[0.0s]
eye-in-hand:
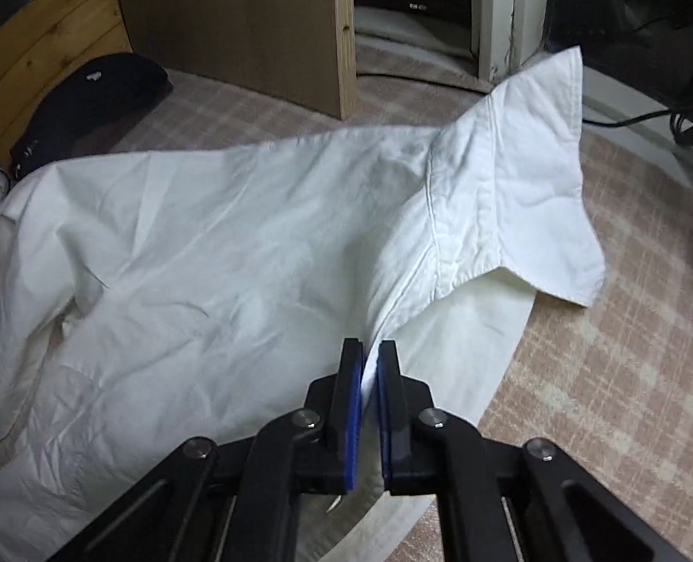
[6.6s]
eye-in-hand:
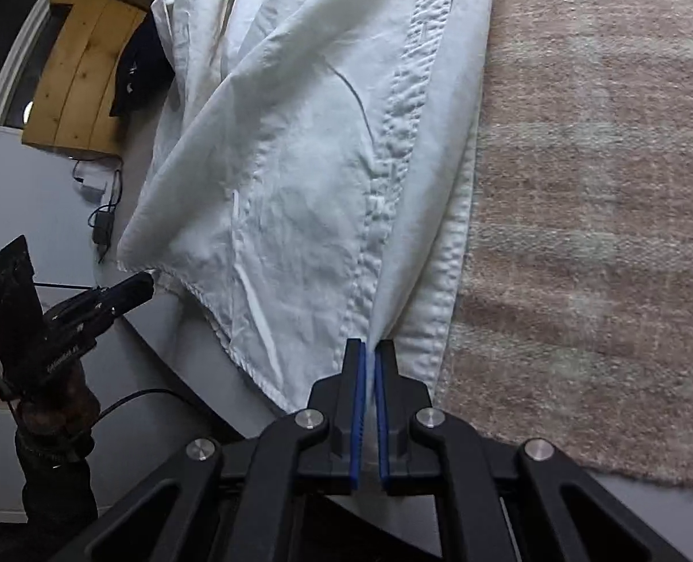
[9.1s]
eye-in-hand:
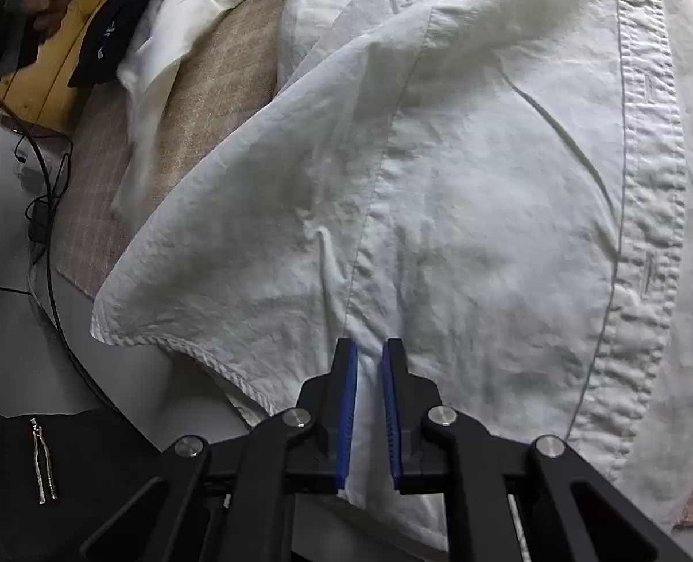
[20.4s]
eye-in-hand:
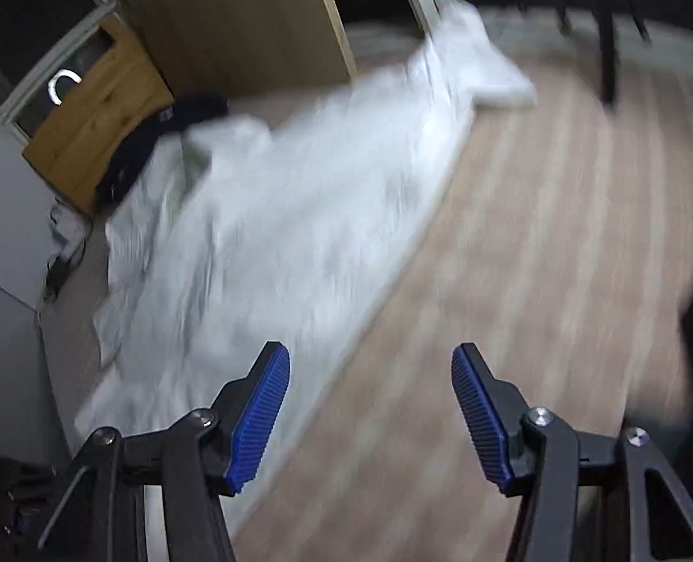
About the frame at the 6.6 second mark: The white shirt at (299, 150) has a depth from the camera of 162 mm.
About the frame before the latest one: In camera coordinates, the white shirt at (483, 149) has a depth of 108 mm.
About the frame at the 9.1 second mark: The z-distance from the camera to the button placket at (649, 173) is 78 mm.
